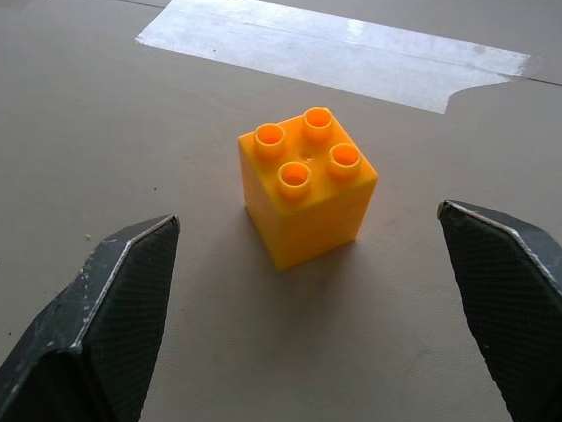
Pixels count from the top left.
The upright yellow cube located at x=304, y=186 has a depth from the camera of 11.4 centimetres.
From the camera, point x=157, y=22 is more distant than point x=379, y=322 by 10.5 centimetres.
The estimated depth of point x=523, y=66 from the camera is 21.9 centimetres.
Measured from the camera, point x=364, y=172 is 12.1 centimetres away.
